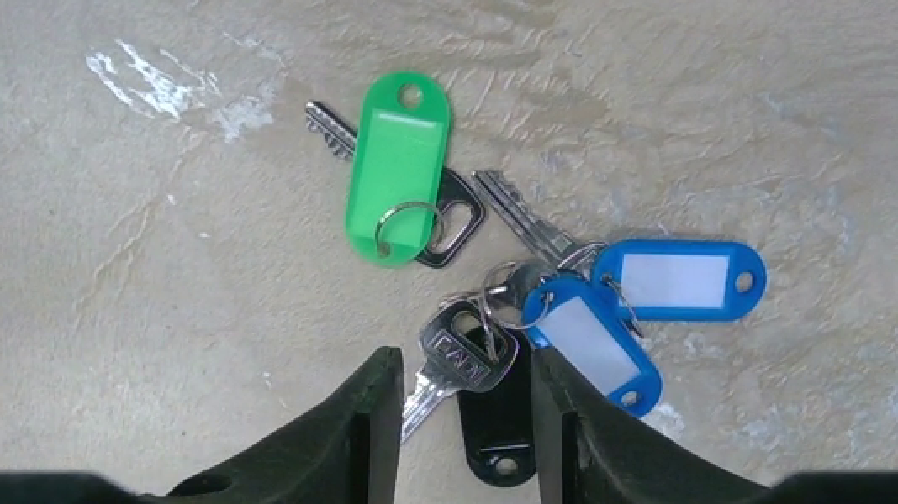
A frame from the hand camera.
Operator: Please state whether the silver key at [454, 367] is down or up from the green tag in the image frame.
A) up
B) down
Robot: B)
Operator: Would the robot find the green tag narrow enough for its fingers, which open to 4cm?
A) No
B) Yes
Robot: B)
